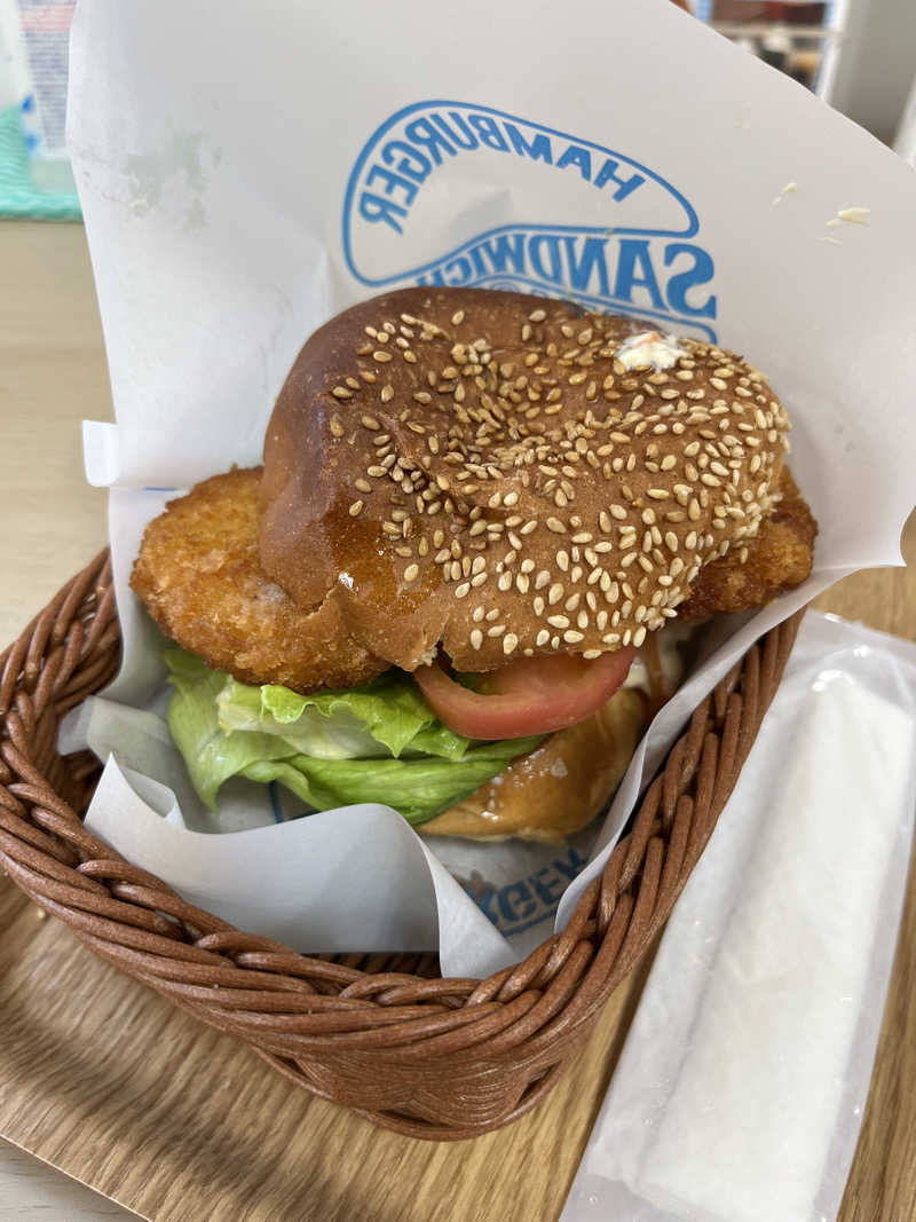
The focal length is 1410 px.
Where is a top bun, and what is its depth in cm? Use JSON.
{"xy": [510, 475], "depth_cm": 28.9}
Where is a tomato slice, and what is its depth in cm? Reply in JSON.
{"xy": [526, 693], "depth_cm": 29.0}
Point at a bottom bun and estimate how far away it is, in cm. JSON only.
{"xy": [553, 781], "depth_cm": 31.2}
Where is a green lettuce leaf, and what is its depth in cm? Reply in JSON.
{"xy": [326, 741], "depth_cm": 30.8}
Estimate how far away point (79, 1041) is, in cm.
30.1
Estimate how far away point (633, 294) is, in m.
0.332
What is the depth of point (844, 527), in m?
0.318
